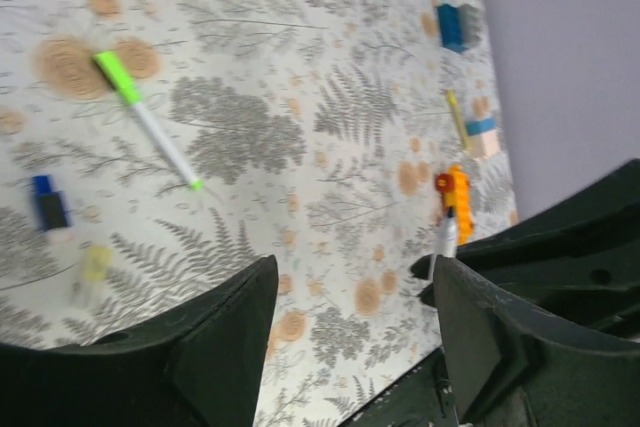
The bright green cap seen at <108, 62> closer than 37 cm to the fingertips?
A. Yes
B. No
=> A
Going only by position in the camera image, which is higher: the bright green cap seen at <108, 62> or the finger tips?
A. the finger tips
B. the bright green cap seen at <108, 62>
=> B
